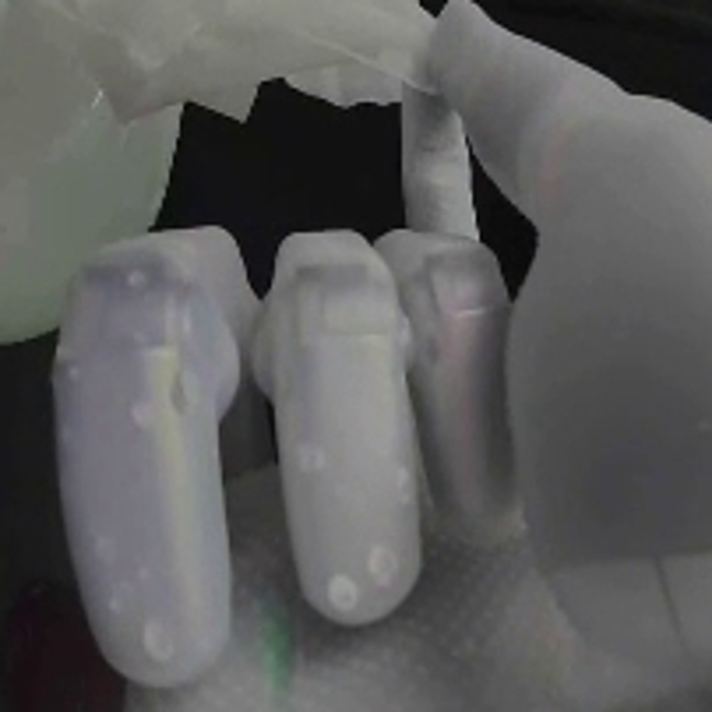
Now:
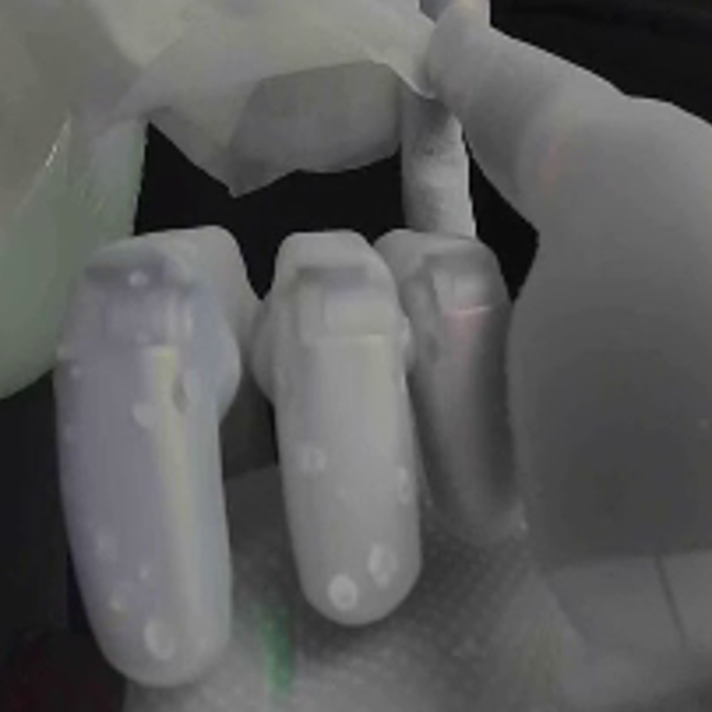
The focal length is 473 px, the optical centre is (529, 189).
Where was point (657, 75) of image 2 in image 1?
[664, 77]
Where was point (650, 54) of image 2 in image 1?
[667, 61]
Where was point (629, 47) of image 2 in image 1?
[646, 53]
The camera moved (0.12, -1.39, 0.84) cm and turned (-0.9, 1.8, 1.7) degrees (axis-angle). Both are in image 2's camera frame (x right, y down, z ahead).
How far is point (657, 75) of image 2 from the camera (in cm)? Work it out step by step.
Same point in image 1: (664, 77)
Lens distortion: too large to triangulate
Depth ≈ 99.6 cm
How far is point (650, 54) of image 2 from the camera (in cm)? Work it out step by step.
Same point in image 1: (667, 61)
Lens distortion: too large to triangulate
Depth ≈ 102.0 cm
